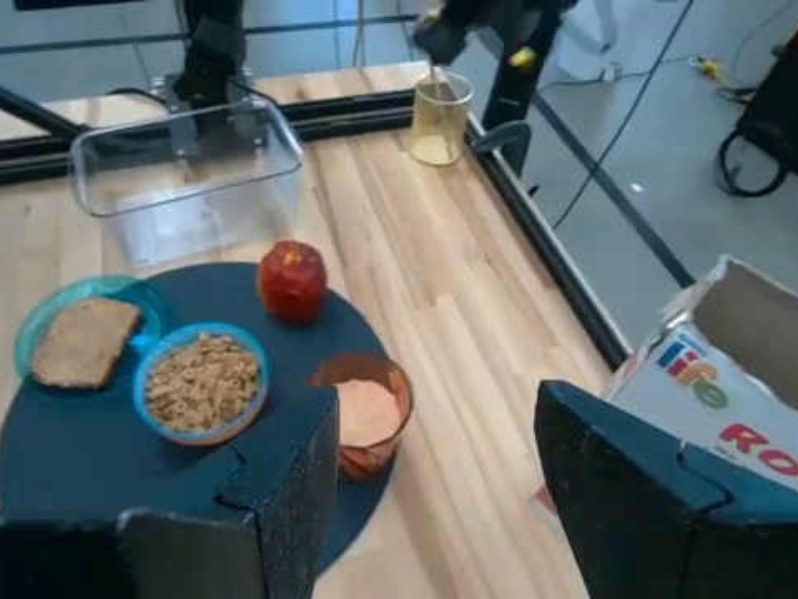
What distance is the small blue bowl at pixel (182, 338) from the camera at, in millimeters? 525 millimeters
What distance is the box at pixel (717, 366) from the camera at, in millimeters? 225 millimeters
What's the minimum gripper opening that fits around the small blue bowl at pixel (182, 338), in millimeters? 121 millimeters
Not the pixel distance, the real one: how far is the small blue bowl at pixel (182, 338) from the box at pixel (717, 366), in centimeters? 45.5 centimeters
